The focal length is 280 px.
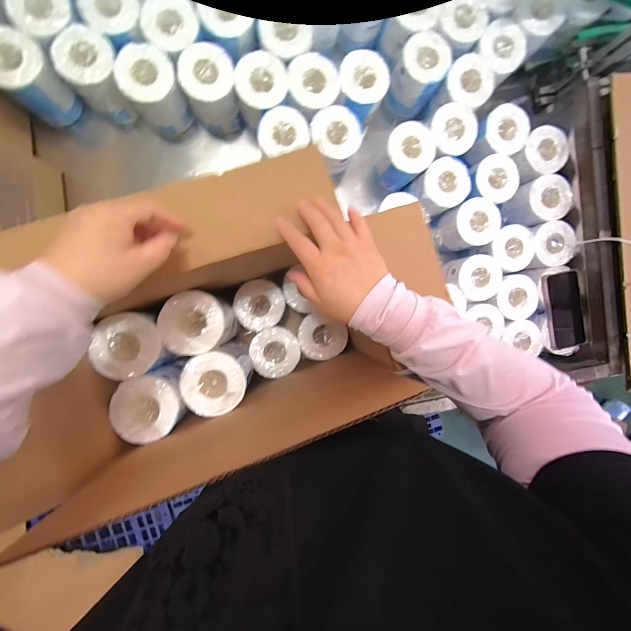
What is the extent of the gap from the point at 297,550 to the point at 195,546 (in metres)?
0.059

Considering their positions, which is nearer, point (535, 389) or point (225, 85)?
point (535, 389)

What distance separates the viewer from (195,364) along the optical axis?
1.415 ft

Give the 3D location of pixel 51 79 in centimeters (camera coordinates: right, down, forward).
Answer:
(-46.9, -41.8, 50.0)

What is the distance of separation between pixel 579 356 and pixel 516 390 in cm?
56.0

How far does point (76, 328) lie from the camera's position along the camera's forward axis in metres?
0.226

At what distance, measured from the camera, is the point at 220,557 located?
154 mm

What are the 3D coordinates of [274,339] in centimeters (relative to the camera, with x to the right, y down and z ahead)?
(-8.0, 4.7, 55.3)

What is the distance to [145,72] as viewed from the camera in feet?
1.623

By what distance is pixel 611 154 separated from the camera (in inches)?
21.83

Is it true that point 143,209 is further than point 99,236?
Yes

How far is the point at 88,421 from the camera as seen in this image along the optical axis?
15.24 inches

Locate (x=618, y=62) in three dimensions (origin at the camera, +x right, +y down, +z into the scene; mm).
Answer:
(596, -497, 554)

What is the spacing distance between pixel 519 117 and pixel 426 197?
0.831 feet

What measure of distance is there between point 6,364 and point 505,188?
2.617ft

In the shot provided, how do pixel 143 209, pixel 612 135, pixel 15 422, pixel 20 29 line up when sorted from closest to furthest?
pixel 15 422
pixel 143 209
pixel 20 29
pixel 612 135

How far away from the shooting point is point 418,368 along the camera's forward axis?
30.2 centimetres

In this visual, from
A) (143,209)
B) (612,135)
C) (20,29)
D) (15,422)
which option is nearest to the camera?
(15,422)

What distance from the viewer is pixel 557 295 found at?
2.208 feet

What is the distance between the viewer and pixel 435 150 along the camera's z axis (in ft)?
1.872

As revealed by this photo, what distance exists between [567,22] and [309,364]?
34.09 inches

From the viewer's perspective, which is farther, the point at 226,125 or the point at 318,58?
the point at 226,125

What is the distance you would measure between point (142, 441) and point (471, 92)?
0.870 m
